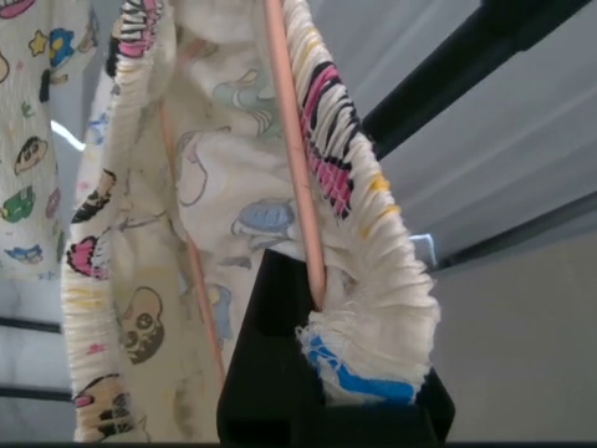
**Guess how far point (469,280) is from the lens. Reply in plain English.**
It's about 130.1 cm away.

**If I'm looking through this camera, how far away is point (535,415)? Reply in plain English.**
Approximately 107.7 cm.

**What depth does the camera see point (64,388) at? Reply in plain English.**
It's 85.4 cm away.

